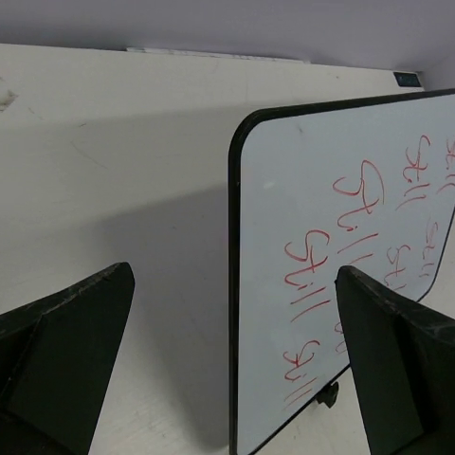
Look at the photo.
1. Q: how far are the fingertips from the whiteboard near (338,184)? Reply in plain English.
About 6.4 inches from the whiteboard near (338,184).
